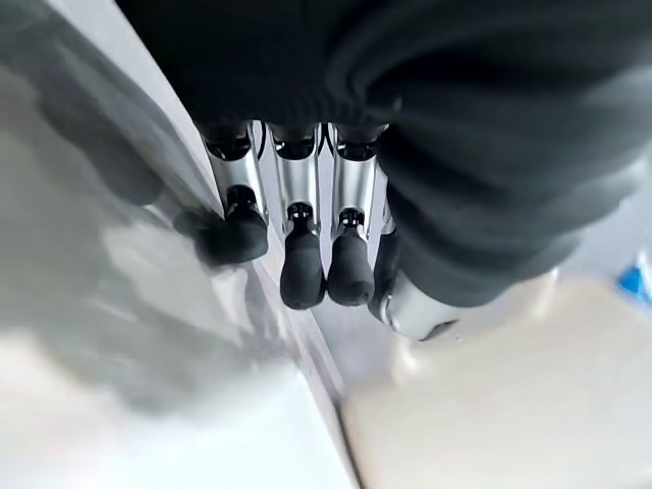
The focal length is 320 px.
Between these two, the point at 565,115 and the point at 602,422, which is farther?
the point at 602,422

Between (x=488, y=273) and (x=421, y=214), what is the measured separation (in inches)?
0.79

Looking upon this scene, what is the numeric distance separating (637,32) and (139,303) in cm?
9.4

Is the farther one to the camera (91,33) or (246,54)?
(91,33)

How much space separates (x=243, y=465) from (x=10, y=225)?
0.242 feet

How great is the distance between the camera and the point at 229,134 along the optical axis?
10.7cm

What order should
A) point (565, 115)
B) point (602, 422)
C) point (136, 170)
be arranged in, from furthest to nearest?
1. point (602, 422)
2. point (136, 170)
3. point (565, 115)

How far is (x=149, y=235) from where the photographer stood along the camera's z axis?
8.3cm

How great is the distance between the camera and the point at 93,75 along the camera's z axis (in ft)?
0.28

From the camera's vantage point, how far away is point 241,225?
4.62 inches

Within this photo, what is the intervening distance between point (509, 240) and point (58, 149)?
0.09 meters

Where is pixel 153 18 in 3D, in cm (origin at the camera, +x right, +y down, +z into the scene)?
(-3.3, -4.5, 5.8)

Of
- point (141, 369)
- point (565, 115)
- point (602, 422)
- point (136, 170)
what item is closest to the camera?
point (565, 115)

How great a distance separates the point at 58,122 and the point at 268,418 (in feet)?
0.32

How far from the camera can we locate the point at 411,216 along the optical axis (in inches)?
2.88

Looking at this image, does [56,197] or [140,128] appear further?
[140,128]

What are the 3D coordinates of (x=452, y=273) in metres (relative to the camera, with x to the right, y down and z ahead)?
(0.029, 0.002, 0.077)

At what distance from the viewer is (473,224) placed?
0.06 meters

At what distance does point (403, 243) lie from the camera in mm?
81

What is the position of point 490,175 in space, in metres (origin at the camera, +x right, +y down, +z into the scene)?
(0.028, -0.016, 0.056)

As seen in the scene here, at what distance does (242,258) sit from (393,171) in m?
0.07

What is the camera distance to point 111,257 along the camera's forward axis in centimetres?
6.8

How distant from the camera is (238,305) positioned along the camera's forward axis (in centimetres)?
11.9
